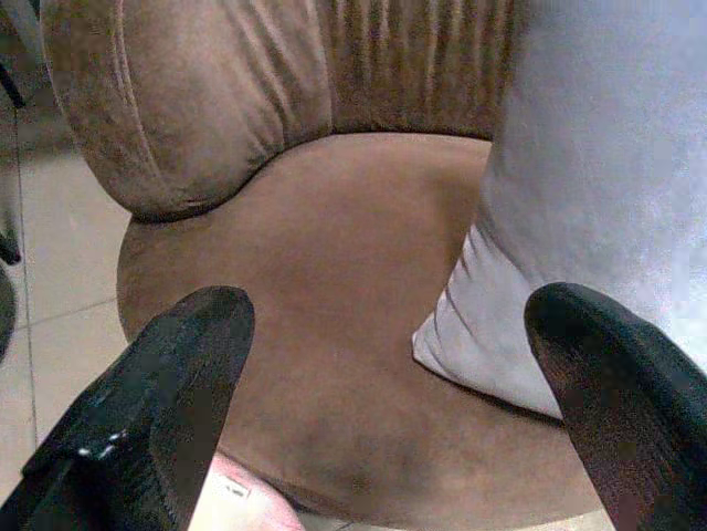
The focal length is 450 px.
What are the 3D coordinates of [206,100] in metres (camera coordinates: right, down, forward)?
(-0.168, -0.184, 0.498)

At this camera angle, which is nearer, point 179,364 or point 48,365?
point 179,364

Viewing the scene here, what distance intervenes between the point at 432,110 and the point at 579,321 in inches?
26.13

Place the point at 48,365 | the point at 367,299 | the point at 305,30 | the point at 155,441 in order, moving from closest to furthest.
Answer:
the point at 155,441, the point at 367,299, the point at 305,30, the point at 48,365

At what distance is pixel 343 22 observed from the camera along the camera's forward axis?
0.599 m

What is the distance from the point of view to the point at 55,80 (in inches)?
16.65

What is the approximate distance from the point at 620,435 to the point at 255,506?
42.4cm

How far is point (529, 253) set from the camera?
314 mm

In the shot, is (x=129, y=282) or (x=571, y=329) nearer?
(x=571, y=329)

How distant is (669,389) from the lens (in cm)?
6.4

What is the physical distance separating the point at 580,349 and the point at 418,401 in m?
0.367

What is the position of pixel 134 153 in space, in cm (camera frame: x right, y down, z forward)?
(-23.1, -11.7, 46.4)

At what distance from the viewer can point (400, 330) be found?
1.527 ft

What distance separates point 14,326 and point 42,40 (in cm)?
70.8

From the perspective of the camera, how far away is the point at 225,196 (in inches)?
22.87

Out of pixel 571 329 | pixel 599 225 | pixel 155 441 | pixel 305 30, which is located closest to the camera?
pixel 155 441

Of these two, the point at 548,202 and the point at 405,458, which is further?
the point at 405,458

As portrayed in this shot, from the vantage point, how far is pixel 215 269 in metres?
0.513

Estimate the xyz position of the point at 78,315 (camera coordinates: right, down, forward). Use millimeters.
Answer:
(-573, 102, 923)

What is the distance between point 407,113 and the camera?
69.9cm

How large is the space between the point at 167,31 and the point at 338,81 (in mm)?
260

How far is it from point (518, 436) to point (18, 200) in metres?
1.220

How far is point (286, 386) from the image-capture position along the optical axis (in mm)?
436
